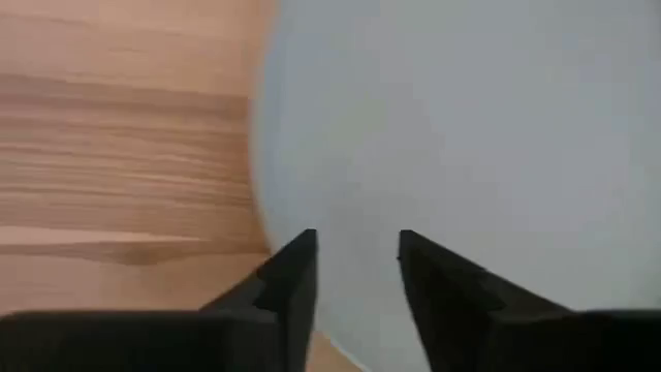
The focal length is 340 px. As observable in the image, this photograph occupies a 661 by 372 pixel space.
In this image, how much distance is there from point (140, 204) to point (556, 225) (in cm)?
20.9

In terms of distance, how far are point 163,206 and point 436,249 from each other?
10.9 centimetres

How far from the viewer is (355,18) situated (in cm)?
15.2

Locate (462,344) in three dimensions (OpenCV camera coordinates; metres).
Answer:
(0.026, 0.032, 0.068)

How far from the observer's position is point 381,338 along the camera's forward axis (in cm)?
16.3

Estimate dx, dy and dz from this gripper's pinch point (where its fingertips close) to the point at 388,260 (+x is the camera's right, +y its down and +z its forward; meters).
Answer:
(0.017, 0.016, 0.053)

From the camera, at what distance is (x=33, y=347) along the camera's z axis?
0.034 m

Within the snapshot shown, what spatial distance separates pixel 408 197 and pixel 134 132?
0.401ft

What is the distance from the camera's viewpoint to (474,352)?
6.4 centimetres

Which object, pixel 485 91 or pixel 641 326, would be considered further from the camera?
pixel 485 91

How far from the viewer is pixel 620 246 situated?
19.9 centimetres

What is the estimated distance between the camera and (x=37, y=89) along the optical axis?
124 millimetres

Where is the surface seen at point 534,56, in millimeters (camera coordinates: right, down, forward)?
(109, -72, 179)

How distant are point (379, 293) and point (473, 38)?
0.137 metres

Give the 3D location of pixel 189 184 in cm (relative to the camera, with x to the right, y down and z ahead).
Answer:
(-6.0, -0.2, 13.9)

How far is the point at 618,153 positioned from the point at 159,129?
0.820ft

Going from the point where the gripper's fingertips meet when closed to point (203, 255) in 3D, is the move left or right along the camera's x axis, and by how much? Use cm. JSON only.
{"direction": "left", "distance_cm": 6.5}

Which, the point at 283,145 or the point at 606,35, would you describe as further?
the point at 606,35

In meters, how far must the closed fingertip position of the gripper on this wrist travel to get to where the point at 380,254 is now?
0.055

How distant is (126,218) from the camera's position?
0.134 m

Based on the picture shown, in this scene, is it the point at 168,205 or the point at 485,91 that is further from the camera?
the point at 485,91

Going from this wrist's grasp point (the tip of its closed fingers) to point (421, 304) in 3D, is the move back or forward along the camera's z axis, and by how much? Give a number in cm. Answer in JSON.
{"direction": "back", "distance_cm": 2.2}

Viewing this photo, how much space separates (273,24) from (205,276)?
112 millimetres

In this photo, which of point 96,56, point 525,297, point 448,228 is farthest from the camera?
point 448,228

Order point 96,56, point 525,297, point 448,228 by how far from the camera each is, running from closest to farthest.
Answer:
point 525,297
point 96,56
point 448,228

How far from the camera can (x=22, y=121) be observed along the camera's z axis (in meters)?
0.124

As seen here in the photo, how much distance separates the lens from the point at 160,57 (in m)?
0.134
